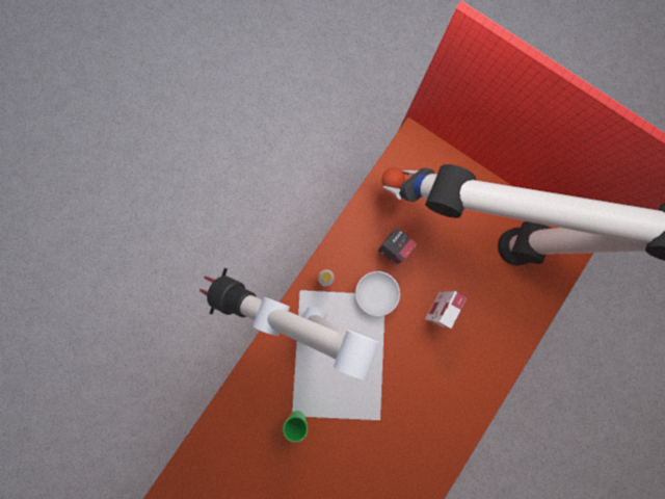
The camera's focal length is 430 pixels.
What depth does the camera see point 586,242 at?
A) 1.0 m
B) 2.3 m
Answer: A) 1.0 m
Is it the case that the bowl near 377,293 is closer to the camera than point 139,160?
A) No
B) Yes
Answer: B) Yes
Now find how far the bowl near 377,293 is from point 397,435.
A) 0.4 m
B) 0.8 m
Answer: A) 0.4 m
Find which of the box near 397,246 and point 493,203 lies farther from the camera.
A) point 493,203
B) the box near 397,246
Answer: B) the box near 397,246
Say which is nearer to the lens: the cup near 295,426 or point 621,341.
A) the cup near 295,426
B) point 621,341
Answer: A) the cup near 295,426
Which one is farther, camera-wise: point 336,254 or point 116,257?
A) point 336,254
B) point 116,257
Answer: B) point 116,257
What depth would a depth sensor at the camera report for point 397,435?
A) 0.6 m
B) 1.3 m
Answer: B) 1.3 m
